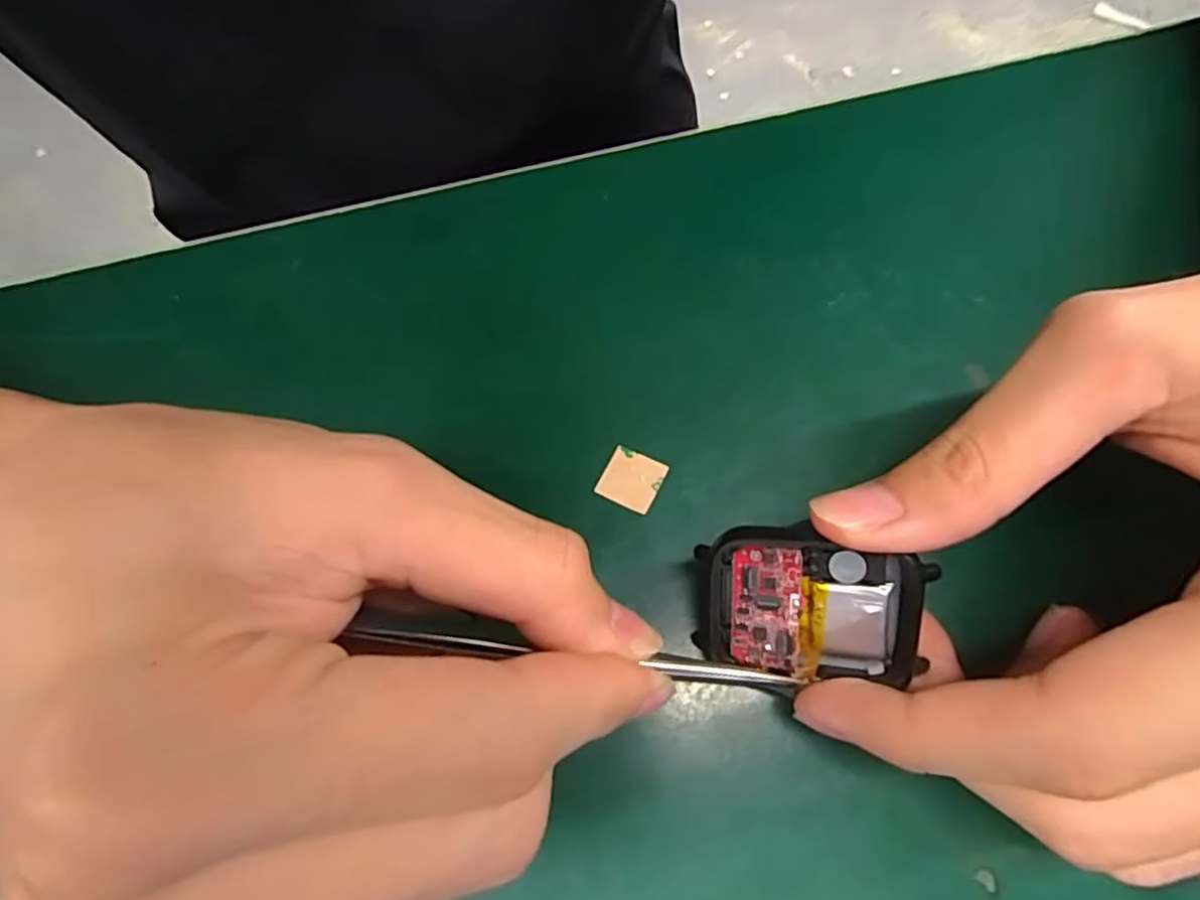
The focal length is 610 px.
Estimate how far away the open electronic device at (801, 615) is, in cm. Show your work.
Edge pixels: (698, 584), (922, 617)
Actual size ≈ 5.0 cm
Size in pixels = √((922 − 698)² + (617 − 584)²) = 226 px
Depth = focal length × actual size / size in pixels = 610 × 5.0 / 226 = 13.5 cm
